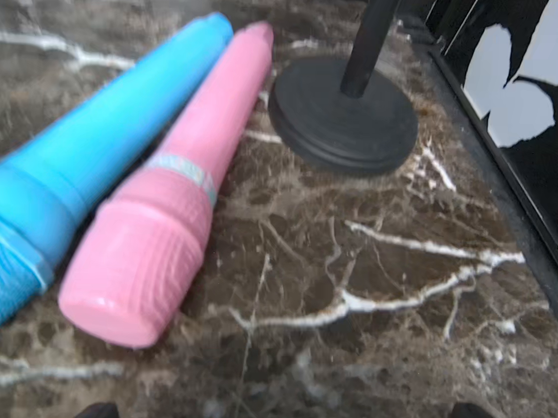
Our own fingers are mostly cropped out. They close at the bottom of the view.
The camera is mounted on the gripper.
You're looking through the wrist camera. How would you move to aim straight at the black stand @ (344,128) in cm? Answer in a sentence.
The planar move that aligns the end effector with the black stand is 4 centimeters right and 4 centimeters up.
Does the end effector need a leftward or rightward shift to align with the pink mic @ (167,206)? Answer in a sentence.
In this image, the pink mic @ (167,206) sits on the gripper's left.
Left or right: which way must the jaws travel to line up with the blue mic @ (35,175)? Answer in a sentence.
Relative to the gripper, the blue mic @ (35,175) is on the left.
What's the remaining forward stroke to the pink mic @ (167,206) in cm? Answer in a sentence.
The gripper's remaining advance to be level with the pink mic @ (167,206) is 6 centimeters.
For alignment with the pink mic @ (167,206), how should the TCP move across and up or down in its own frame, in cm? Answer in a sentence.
The sideways and vertical offset from the gripper's axis to the pink mic @ (167,206) is 4 centimeters left and 3 centimeters up.
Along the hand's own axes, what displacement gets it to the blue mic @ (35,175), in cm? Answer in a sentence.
In the gripper's own frame, the offset from the fingertips to the blue mic @ (35,175) is 10 centimeters left, 4 centimeters up and 6 centimeters forward.
